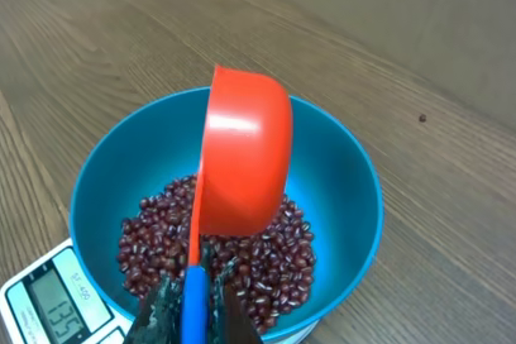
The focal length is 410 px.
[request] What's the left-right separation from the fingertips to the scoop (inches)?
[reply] Right 0.5 inches
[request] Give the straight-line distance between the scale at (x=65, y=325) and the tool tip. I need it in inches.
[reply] 8.3 inches
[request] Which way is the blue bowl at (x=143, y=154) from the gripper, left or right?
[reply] Left
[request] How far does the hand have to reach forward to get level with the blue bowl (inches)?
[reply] 7.4 inches
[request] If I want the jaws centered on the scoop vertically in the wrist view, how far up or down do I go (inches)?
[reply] Up 0.7 inches
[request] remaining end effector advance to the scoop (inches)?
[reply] 1.8 inches
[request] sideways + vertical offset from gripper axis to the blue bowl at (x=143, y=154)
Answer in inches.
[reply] Left 1.8 inches; down 1.8 inches
